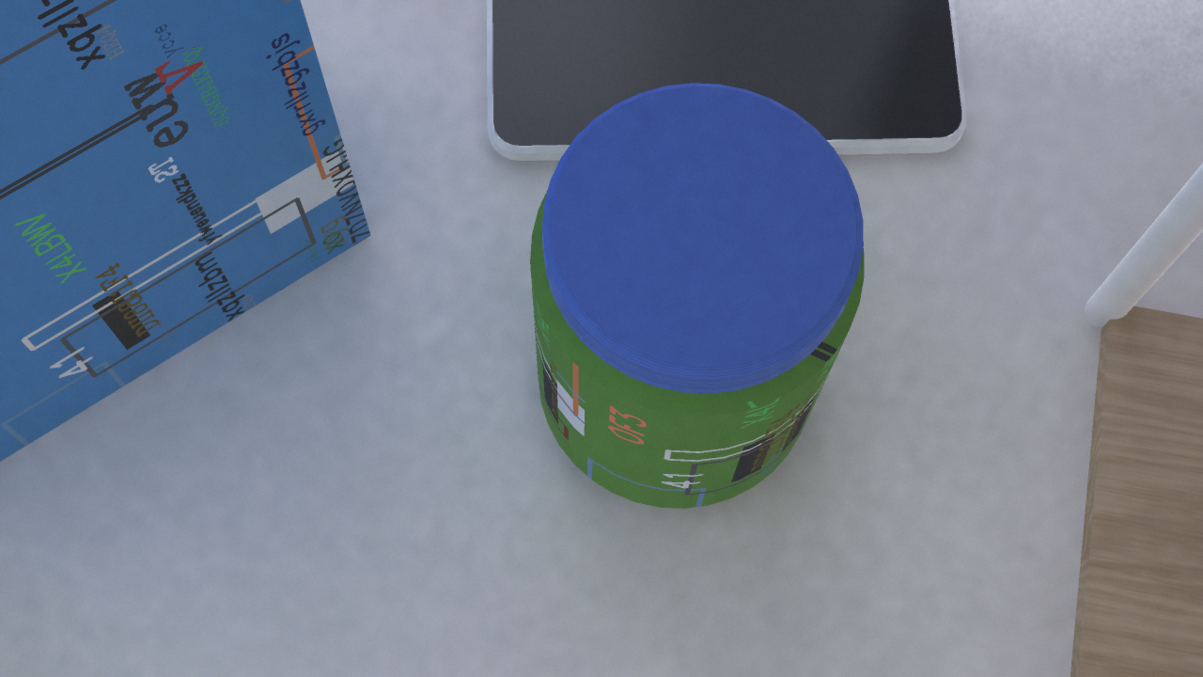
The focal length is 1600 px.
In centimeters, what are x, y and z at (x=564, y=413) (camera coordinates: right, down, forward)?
(-1.0, 2.0, 42.9)

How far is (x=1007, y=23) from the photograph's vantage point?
0.524 meters

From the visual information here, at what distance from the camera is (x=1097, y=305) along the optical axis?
1.572 ft

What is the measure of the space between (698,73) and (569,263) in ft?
0.523

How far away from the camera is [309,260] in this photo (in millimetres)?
482

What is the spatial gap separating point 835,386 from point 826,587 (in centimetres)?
6.1

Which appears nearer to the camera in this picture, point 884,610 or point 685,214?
point 685,214

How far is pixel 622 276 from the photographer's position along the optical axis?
36.5 centimetres

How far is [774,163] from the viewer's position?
37.6cm

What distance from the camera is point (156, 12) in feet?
1.111

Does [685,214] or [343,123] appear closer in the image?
[685,214]

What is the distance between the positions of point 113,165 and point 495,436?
14.6cm

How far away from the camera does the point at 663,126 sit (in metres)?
0.379

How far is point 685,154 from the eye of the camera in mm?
376

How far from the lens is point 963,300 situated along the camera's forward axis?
49.0 centimetres

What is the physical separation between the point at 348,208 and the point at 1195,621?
26.9cm

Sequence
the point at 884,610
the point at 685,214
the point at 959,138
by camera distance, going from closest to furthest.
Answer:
the point at 685,214 < the point at 884,610 < the point at 959,138

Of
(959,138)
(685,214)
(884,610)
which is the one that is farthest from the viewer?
(959,138)

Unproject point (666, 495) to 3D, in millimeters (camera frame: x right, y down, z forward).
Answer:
(18, 44, 447)

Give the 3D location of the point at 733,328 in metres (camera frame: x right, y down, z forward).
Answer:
(0.030, -0.002, 0.362)

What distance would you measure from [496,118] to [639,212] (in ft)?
0.463

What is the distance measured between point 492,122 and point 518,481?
0.373ft
